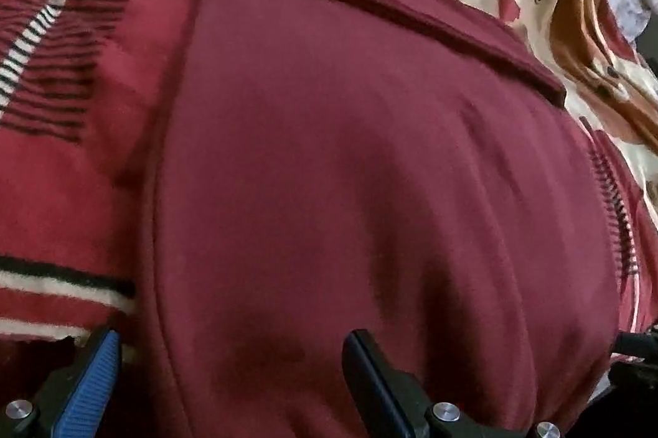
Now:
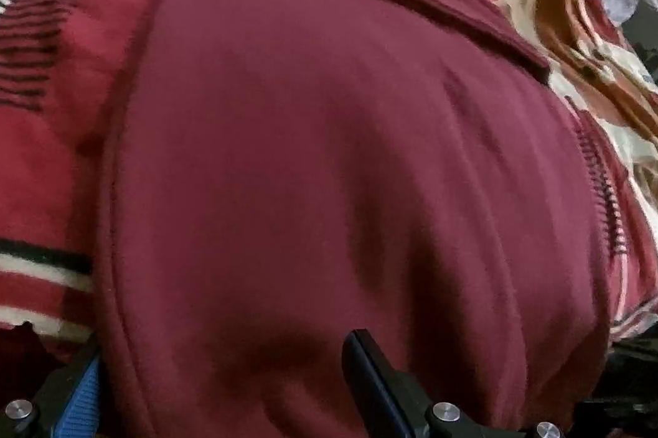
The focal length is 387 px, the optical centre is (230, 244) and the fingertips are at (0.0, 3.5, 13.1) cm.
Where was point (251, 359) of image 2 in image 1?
[274, 376]
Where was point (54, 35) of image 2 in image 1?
[90, 68]
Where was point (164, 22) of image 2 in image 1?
[195, 58]
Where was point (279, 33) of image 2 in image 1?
[304, 68]
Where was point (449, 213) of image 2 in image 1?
[461, 241]
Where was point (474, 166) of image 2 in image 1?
[487, 193]
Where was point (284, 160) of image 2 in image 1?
[308, 193]
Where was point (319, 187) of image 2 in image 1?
[339, 218]
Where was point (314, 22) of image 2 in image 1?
[337, 56]
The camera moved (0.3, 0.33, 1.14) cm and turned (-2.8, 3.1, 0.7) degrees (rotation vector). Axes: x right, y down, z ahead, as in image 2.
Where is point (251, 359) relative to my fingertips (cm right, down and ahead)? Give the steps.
In image 1: (274, 376)
Lens distortion: small
Corrected for the turn = (274, 376) rotated by (2.8, -3.1, -0.7) degrees = (254, 354)
Parallax in y = 354 - 359 = -5 px, too small to triangulate
Estimated depth ≈ 11.6 cm
Right of the camera ≈ 0.6 cm
Down from the camera ≈ 3.6 cm
From the fingertips = (right, down, depth) - fingertips = (0.6, 3.6, 11.6) - (0.0, 3.5, 13.1) = (0.6, 0.1, -1.5) cm
Between the fingers? yes
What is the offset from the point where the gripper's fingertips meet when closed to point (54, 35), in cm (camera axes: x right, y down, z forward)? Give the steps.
In image 1: (90, 68)
Lens distortion: too large to triangulate
Estimated depth ≈ 14.4 cm
Right of the camera ≈ -8.0 cm
Down from the camera ≈ -9.5 cm
From the fingertips = (right, down, depth) - fingertips = (-8.0, -9.5, 14.4) - (0.0, 3.5, 13.1) = (-8.0, -13.0, 1.3) cm
Between the fingers? no
